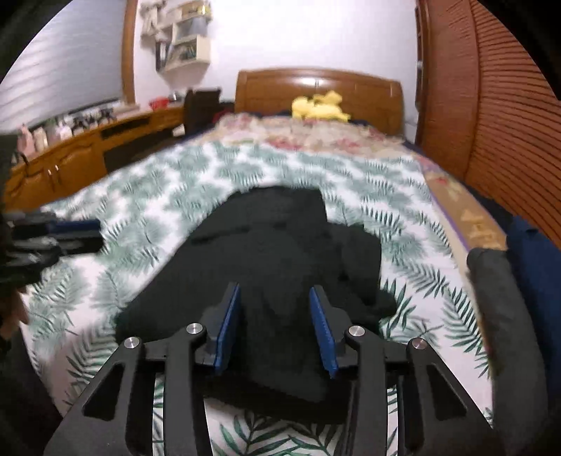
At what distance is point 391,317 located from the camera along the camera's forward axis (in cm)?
21.8

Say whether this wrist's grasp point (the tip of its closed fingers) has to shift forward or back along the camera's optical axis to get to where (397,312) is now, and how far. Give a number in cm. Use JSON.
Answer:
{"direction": "forward", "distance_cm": 9.4}

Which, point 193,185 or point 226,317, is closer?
point 226,317

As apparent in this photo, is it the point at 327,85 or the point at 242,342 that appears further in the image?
the point at 327,85

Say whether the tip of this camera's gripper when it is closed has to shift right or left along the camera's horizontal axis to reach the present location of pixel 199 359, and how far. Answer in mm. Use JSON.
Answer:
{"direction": "left", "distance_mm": 27}

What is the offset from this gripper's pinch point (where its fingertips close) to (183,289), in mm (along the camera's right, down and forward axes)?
(-78, 11, 36)

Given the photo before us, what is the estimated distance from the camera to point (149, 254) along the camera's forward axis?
0.32 meters

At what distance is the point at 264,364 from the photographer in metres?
0.10

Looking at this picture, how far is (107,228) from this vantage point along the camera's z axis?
0.38m

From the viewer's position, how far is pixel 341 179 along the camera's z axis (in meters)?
0.58

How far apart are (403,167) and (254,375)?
30.72 inches

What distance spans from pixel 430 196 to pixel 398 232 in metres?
0.23

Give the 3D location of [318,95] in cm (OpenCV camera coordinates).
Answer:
(35.9, -113.0, 148.5)

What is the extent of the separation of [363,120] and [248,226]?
1.72 m

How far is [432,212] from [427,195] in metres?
0.09

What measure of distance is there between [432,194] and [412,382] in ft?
1.93

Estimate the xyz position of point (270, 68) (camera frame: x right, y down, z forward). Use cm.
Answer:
(-3.6, -147.8, 152.7)

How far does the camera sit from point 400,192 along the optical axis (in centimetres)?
50.2

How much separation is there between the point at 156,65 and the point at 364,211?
2398 millimetres

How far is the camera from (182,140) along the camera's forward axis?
1.19m

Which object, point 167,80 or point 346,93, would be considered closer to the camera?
point 346,93

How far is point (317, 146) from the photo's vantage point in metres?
0.96

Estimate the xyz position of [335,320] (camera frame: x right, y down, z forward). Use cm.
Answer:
(2.6, 3.7, 8.4)

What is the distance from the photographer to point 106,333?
180 mm

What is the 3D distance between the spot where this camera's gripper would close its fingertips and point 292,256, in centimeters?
4.6

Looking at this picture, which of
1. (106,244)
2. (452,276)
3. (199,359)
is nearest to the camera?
(199,359)

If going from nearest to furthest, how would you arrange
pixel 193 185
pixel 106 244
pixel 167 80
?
pixel 106 244
pixel 193 185
pixel 167 80
